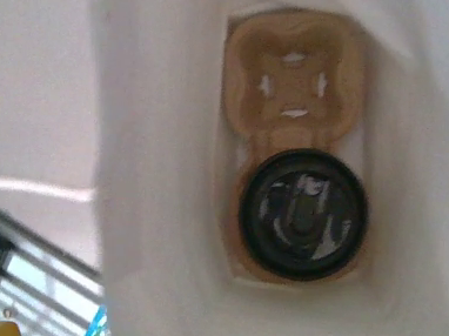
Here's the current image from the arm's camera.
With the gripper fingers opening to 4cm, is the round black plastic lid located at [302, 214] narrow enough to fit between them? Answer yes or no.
no

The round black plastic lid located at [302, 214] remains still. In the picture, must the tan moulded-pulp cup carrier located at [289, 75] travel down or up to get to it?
down

